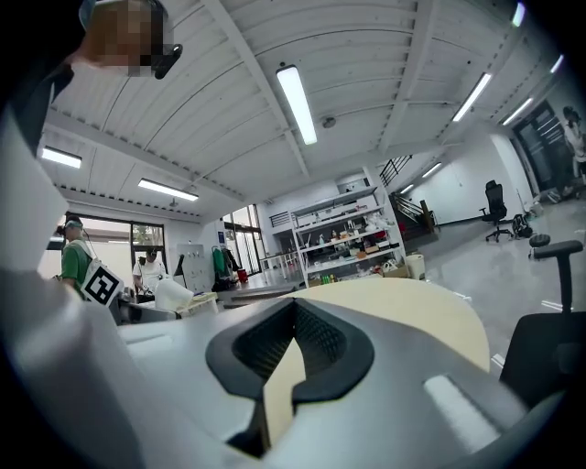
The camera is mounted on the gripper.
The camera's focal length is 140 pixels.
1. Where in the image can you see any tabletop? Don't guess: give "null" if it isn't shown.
(411,311)
